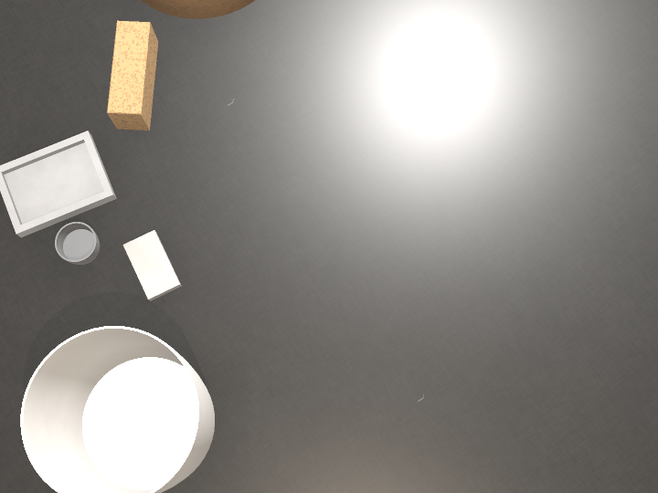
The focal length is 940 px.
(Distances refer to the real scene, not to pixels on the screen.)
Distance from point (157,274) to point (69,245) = 93 millimeters
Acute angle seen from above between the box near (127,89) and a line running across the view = 87 degrees
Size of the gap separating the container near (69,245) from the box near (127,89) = 106 millimeters
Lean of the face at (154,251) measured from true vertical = 90 degrees
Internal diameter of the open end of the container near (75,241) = 36 millimeters
